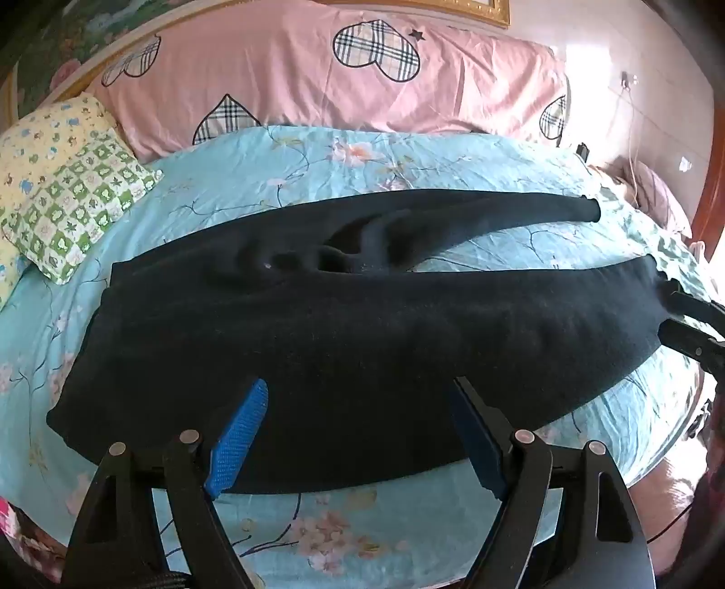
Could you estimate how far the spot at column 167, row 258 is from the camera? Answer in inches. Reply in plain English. The camera sees the spot at column 167, row 258 at a depth of 10 inches.
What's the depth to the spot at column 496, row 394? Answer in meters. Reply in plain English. Relative to the camera, the spot at column 496, row 394 sits at a depth of 0.15 meters.
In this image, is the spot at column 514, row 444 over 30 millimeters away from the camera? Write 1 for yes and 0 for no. 1
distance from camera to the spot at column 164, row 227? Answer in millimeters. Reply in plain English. The z-distance from the camera to the spot at column 164, row 227 is 329 millimeters.
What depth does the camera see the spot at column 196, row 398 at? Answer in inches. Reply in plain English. The depth of the spot at column 196, row 398 is 6 inches.
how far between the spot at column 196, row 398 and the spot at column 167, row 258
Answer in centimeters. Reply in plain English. In the real scene, the spot at column 196, row 398 and the spot at column 167, row 258 are separated by 17 centimeters, point to point.
